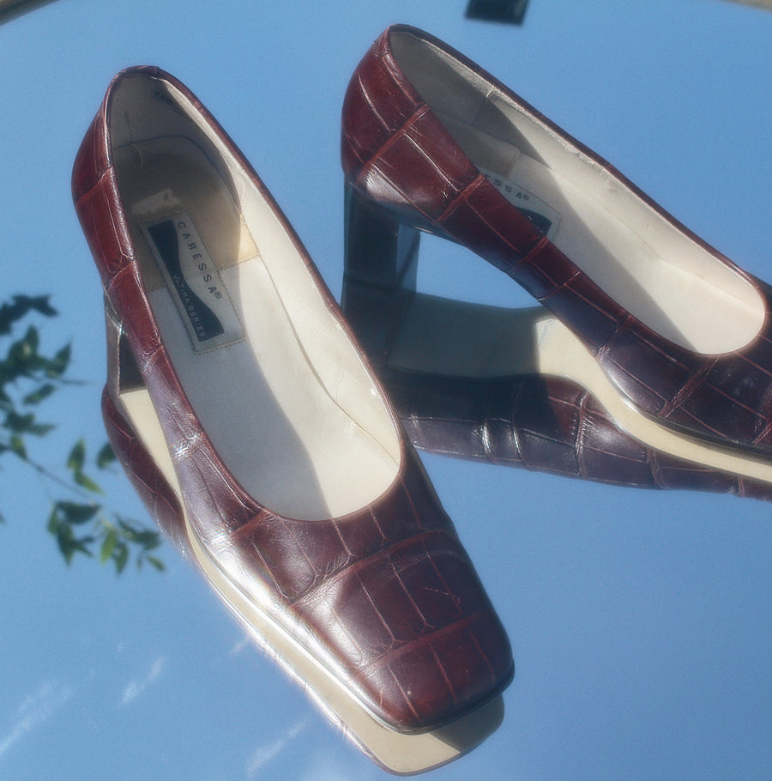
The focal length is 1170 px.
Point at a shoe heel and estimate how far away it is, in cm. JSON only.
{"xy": [376, 273], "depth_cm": 41.5}
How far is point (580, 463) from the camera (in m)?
0.395
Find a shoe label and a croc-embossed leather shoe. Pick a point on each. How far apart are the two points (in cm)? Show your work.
Shoe label: pixel (193, 282), depth: about 42.0 cm
Croc-embossed leather shoe: pixel (274, 422), depth: about 41.1 cm
Gap across the image: about 5.8 cm
Depth gap = 42.0 - 41.1 = 0.9 cm
Straight-line distance = sqrt(gap across the image^2 + depth gap^2) = sqrt(5.8^2 + 0.9^2) = 5.9 cm
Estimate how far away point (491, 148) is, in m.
0.426
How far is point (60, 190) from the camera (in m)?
0.444
